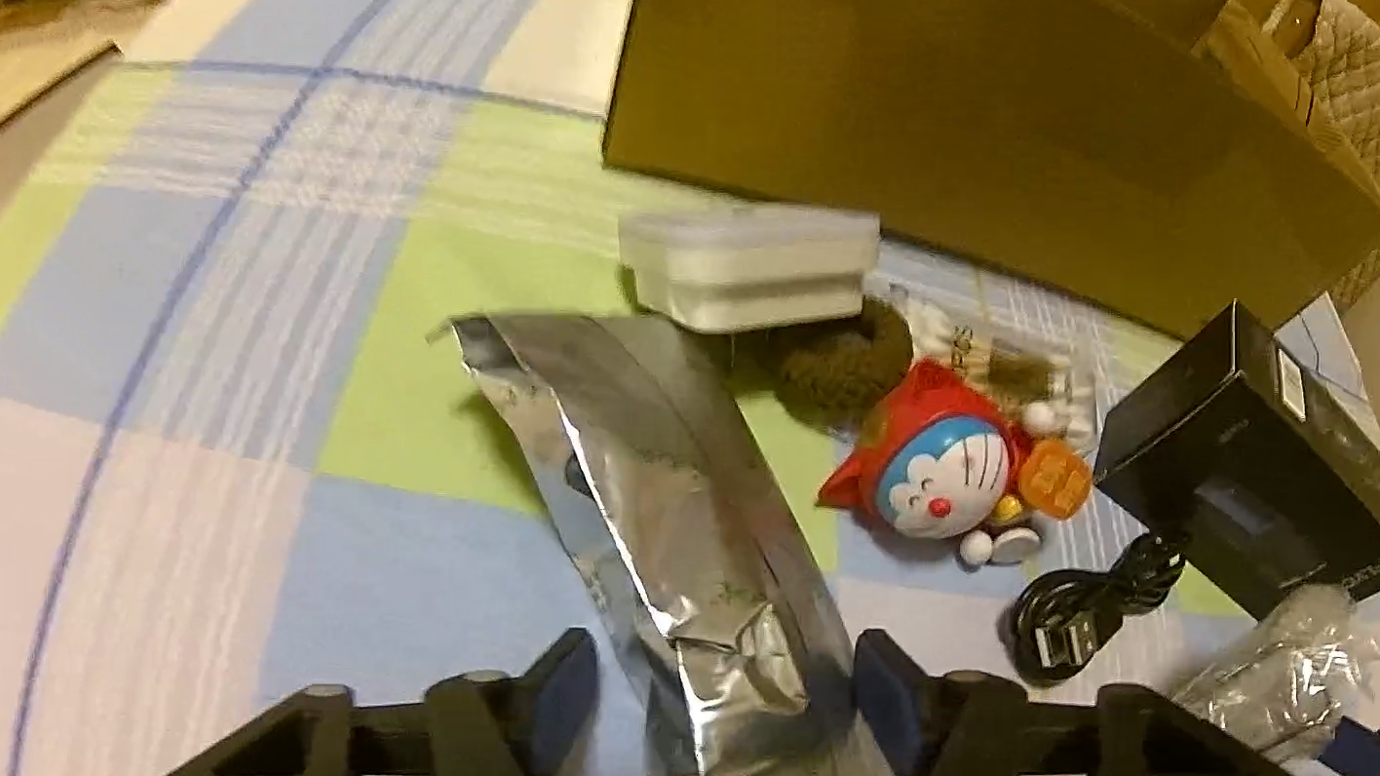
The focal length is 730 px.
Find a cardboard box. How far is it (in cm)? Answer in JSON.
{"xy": [1233, 450], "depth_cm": 20.2}
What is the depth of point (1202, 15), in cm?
31.9
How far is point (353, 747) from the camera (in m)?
0.079
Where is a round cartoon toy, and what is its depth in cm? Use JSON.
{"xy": [940, 463], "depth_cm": 18.2}
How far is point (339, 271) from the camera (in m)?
0.201
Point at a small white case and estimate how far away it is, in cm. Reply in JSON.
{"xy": [735, 270], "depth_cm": 17.9}
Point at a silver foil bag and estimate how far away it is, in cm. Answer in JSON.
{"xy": [675, 524], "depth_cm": 13.5}
